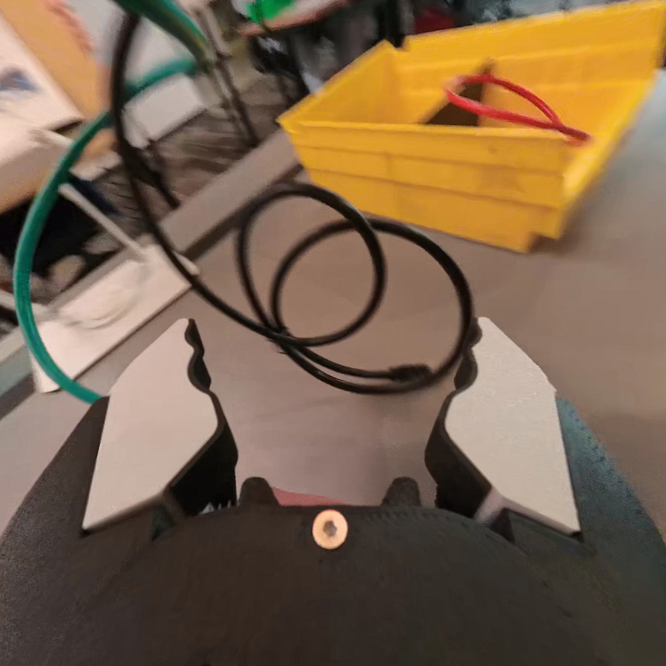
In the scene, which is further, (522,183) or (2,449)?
(2,449)

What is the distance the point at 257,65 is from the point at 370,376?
333.0cm

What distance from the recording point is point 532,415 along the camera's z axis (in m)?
0.074

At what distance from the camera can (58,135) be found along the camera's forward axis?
248mm

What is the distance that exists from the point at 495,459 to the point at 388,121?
497 millimetres

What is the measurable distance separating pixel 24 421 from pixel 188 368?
0.378 m

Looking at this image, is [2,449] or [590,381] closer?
[590,381]

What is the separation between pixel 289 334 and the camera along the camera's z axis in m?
0.167

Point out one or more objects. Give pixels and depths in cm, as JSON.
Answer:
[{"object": "grey table", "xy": [542, 324], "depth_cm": 21.5}]

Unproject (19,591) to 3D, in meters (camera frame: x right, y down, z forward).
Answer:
(-0.050, 0.041, 0.045)

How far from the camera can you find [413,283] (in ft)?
0.892

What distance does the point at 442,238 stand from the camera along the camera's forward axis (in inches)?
11.59

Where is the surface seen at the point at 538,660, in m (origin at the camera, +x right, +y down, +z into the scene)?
(0.026, 0.042, 0.037)

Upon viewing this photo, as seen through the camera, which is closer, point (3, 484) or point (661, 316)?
point (661, 316)

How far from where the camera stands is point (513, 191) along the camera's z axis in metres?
0.216

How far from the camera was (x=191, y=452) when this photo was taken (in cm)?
6.5

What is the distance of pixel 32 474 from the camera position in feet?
0.871

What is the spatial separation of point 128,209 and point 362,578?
3.455 metres
